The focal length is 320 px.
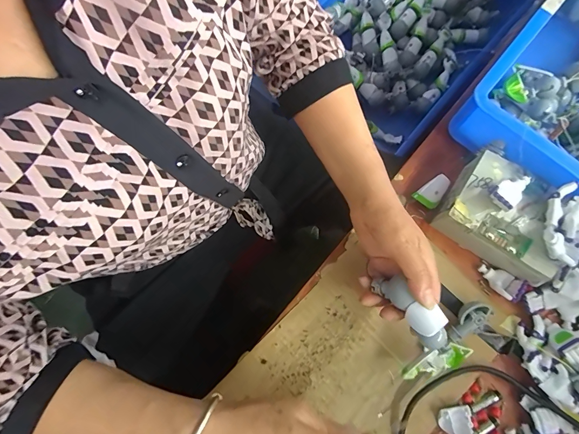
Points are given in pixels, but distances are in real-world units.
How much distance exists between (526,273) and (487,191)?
0.317ft

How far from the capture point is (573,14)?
1.469ft

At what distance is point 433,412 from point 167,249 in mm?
322

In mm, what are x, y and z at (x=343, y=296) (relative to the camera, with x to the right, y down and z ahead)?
(62, 92, 371)

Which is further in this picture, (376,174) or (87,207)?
(376,174)

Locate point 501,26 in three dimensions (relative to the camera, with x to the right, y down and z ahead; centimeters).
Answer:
(50.6, -45.4, 77.4)

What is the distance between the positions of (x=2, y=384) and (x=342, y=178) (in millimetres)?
337

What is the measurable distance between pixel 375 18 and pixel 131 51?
2.333ft

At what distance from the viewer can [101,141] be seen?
0.19 metres

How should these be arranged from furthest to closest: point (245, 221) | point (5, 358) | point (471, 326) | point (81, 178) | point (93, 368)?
point (245, 221)
point (471, 326)
point (93, 368)
point (5, 358)
point (81, 178)

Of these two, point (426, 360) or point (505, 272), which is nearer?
point (426, 360)

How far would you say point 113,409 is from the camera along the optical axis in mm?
272

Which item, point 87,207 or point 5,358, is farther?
point 5,358

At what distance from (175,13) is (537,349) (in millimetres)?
442

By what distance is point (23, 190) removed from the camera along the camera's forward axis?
0.533ft

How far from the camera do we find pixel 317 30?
329 mm

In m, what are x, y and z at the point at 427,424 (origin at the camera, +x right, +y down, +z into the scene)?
(0.144, 0.217, 0.336)

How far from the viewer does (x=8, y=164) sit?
0.15 meters

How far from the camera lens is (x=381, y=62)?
0.72m

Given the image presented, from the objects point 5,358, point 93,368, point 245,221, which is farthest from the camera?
point 245,221

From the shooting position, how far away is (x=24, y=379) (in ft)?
0.87

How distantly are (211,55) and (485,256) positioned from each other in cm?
35.6

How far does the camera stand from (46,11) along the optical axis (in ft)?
0.49
